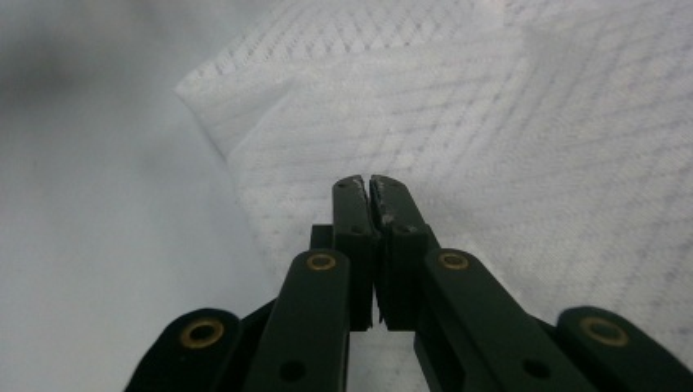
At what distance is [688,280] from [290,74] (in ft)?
0.47

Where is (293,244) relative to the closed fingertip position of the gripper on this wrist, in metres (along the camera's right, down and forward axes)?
(-0.026, 0.010, 0.005)

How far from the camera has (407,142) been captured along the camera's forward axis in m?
0.12

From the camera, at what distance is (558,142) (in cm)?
11.0

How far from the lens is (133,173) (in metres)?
0.15

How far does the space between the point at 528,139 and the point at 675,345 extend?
64 millimetres

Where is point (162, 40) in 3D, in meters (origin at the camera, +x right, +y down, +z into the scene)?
(-0.090, -0.076, 0.173)

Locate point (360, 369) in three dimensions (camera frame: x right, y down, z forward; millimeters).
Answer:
(4, 49, 100)

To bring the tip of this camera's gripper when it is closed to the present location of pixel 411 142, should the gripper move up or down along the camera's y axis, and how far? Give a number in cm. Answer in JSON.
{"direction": "up", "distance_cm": 2.5}

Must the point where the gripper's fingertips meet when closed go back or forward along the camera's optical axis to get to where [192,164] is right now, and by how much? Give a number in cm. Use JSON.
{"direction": "forward", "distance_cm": 2.8}

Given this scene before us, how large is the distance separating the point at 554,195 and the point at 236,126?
115mm

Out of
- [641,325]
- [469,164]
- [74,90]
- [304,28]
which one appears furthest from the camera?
[74,90]

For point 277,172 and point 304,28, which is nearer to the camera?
point 277,172

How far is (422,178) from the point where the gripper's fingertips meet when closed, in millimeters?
21

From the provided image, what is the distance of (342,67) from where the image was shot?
0.14m

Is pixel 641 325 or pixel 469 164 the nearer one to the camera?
pixel 641 325

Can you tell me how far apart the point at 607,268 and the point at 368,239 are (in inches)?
2.69

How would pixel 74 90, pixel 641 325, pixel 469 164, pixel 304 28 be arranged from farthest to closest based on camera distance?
pixel 74 90
pixel 304 28
pixel 469 164
pixel 641 325

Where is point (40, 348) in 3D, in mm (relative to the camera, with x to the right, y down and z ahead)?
(-113, 56, 130)

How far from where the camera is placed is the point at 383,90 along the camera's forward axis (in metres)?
0.13

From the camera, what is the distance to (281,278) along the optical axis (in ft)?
0.37

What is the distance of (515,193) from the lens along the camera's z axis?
0.354 ft

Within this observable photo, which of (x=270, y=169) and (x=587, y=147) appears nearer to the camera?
(x=587, y=147)

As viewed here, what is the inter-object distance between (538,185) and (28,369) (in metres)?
0.19

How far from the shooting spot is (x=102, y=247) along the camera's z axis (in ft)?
0.45

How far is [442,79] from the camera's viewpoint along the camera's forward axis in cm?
12.9

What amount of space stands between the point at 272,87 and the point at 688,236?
14.3 centimetres
